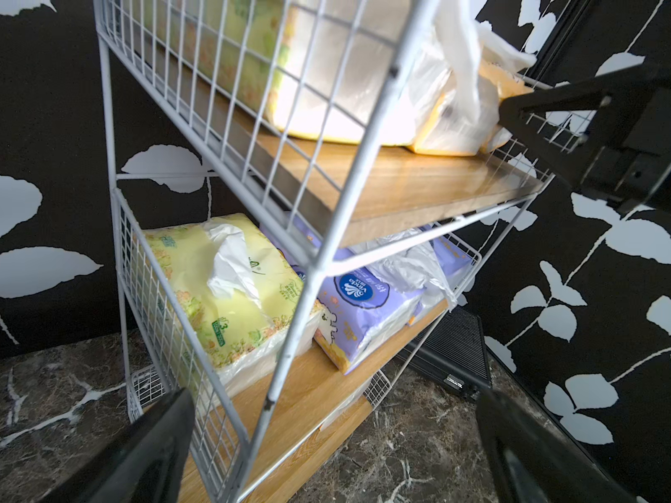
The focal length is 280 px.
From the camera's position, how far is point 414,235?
103mm

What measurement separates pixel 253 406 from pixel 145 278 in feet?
0.356

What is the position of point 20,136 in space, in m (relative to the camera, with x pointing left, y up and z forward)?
(0.306, 0.105, 0.275)

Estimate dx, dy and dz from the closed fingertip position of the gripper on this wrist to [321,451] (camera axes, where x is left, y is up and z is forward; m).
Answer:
(0.021, -0.217, 0.310)

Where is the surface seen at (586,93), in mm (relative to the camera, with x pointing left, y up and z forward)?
(-153, 90, 166)

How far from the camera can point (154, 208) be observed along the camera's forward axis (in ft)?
1.255

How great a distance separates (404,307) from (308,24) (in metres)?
0.195

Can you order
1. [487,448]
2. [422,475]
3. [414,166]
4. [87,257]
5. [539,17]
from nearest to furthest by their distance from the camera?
[487,448] → [414,166] → [87,257] → [422,475] → [539,17]

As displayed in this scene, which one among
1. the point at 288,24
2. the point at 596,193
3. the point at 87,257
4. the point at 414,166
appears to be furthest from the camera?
the point at 87,257

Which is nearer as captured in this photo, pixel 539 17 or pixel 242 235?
pixel 242 235

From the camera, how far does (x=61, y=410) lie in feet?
1.153

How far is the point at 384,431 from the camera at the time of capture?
473mm

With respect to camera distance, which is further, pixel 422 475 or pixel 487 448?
pixel 422 475

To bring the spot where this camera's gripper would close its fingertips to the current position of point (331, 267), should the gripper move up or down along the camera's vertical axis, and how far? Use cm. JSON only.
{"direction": "up", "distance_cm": 4.4}

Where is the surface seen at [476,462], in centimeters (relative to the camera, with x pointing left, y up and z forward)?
(-24.1, -33.7, 48.6)

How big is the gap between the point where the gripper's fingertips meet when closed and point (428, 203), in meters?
0.073

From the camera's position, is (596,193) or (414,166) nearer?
(414,166)

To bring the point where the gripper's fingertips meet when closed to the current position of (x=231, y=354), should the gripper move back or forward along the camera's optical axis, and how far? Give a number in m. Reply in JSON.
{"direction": "forward", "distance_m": 0.068}

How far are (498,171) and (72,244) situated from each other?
1.594 ft

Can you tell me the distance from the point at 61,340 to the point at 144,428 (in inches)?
19.56

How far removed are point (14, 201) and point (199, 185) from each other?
0.182 meters

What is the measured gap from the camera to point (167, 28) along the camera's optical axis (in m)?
0.105

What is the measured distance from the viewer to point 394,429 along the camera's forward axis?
0.480 meters

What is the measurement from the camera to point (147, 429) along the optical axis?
6.8 centimetres

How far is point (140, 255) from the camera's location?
0.631 ft

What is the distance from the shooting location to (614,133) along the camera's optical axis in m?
0.150

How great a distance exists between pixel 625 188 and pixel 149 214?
1.544 ft
